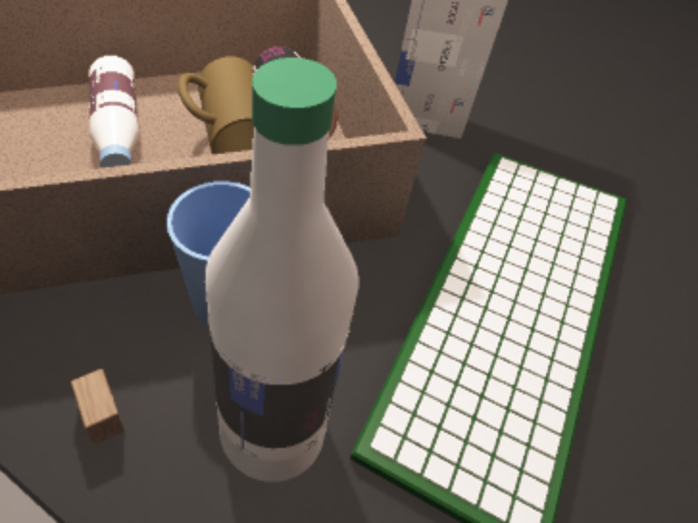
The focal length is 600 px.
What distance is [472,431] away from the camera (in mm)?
446

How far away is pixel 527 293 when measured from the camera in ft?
1.73

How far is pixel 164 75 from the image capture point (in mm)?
677

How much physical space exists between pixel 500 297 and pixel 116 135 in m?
0.38

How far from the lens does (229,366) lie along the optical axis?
30.8cm

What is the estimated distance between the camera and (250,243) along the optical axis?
0.25 metres

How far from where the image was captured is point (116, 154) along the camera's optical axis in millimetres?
534

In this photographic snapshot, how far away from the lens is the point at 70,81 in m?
0.64

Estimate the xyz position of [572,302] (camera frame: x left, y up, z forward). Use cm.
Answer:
(-17.9, -3.1, 52.7)

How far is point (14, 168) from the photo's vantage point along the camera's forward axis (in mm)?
557

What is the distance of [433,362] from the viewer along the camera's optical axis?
477 millimetres

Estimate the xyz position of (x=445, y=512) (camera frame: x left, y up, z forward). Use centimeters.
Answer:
(-6.0, -16.3, 42.2)

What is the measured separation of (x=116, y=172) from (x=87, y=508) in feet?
0.75

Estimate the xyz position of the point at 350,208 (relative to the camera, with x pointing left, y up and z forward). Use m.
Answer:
(0.000, 0.047, 0.518)

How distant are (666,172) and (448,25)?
0.29 metres
